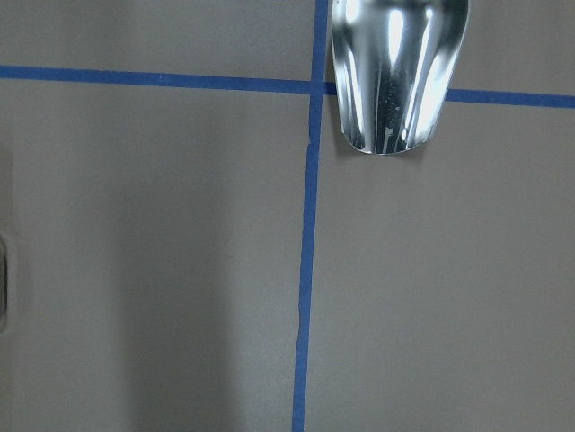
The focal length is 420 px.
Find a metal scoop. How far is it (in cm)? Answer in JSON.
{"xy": [396, 47], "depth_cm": 30.4}
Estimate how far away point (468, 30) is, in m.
0.327
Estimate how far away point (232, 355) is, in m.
0.342
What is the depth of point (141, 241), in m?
0.334
